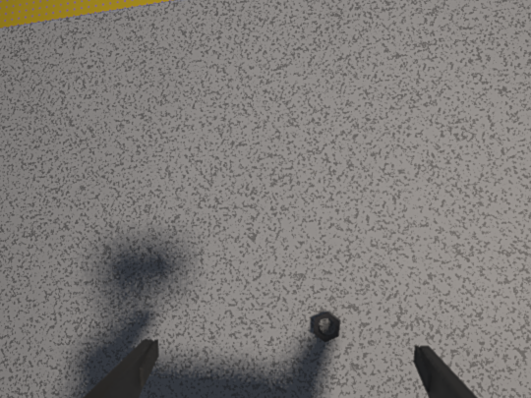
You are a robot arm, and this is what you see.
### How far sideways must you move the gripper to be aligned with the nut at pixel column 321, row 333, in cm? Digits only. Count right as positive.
1.6

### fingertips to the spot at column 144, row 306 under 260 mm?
Yes

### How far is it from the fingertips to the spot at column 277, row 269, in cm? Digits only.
9.6

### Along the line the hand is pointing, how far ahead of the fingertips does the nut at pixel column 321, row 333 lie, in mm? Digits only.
72

